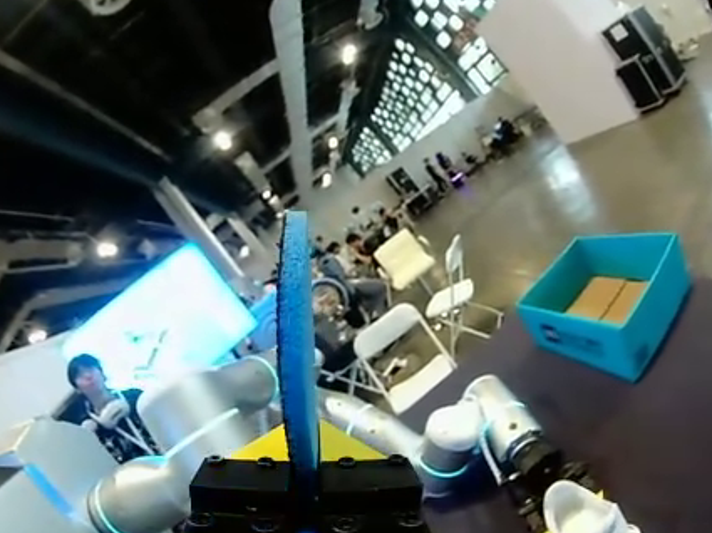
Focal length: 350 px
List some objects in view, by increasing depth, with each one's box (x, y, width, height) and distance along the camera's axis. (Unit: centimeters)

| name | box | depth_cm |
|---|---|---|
| large display screen | [64, 245, 191, 146] | 188.5 |
| white folding chair | [353, 303, 103, 111] | 198.1 |
| white folding chair | [426, 235, 78, 115] | 236.1 |
| white folding chair | [374, 230, 62, 63] | 335.3 |

